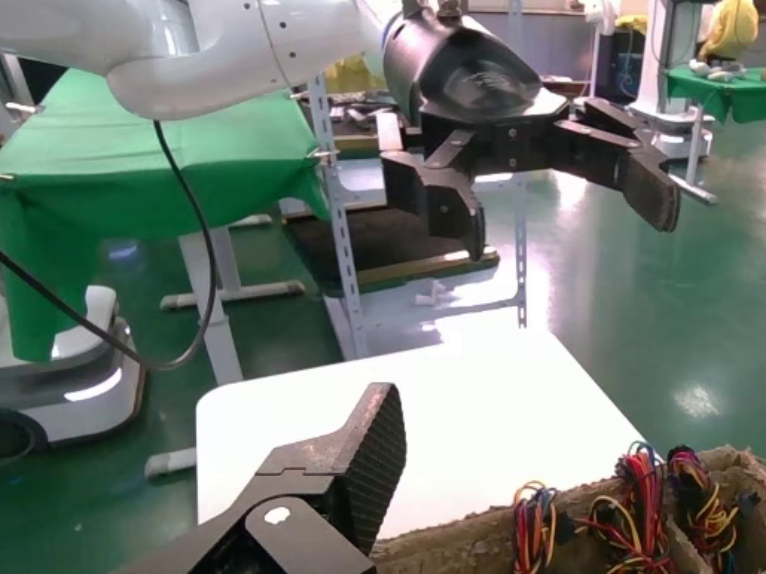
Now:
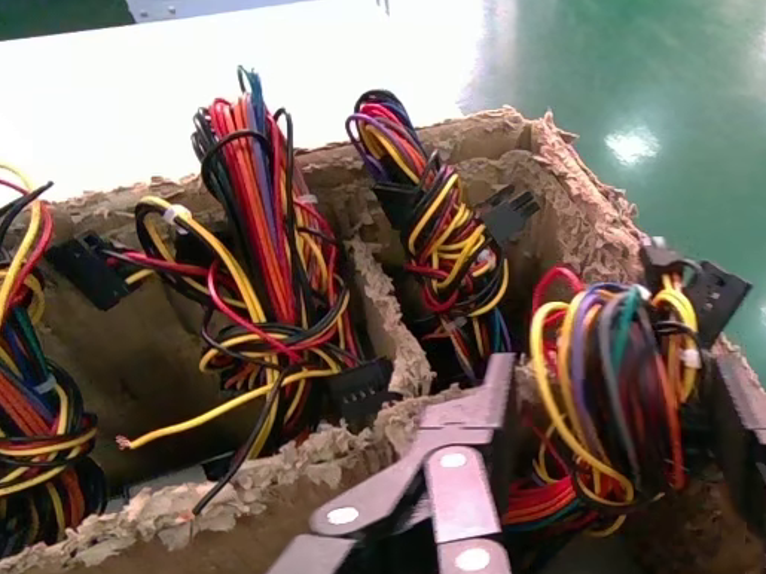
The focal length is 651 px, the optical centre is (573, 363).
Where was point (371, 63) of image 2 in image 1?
[558, 377]
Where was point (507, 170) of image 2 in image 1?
[729, 476]
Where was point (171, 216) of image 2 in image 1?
[606, 504]
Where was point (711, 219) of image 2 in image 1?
out of view
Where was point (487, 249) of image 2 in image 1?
[727, 517]
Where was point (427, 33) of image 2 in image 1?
[537, 322]
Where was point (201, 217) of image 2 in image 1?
[609, 504]
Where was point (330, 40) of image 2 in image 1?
[529, 361]
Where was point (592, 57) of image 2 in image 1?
[673, 338]
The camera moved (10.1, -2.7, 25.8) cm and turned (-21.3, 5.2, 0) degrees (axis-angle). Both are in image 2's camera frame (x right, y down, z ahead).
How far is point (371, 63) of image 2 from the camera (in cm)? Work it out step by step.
Same point in image 1: (558, 377)
Lens distortion: small
With the camera's turn undone = (558, 377) rotated by (21.3, -5.2, 0) degrees = (495, 124)
Shift in x = 495 - 371 = 124 px
Pixels from centre = 495 - 573 = -78 px
Depth = (focal length × move right - pixels from centre × move ahead) / shift = (651 × 10.1 - (-78) × 25.8) / 124 = (6575.1 - (-2012.4)) / 124 = 8587.5 / 124 = 69.3 cm
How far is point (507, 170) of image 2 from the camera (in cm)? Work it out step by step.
Same point in image 1: (729, 476)
Lens distortion: small
With the camera's turn undone = (729, 476) rotated by (21.3, -5.2, 0) degrees = (668, 231)
Shift in x = 668 - 507 = 161 px
Pixels from centre = 668 - 573 = 95 px
Depth = (focal length × move right - pixels from centre × move ahead) / shift = (651 × 10.1 - 95 × 25.8) / 161 = (6575.1 - 2451) / 161 = 4124.1 / 161 = 25.6 cm
